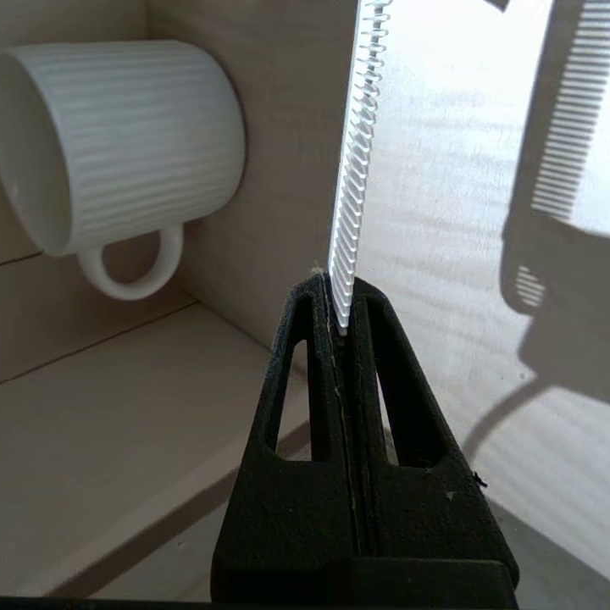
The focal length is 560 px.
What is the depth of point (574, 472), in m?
0.210
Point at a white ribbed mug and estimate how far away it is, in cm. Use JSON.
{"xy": [111, 113], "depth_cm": 23.1}
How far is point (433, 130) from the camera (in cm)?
20.4
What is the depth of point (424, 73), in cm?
20.0
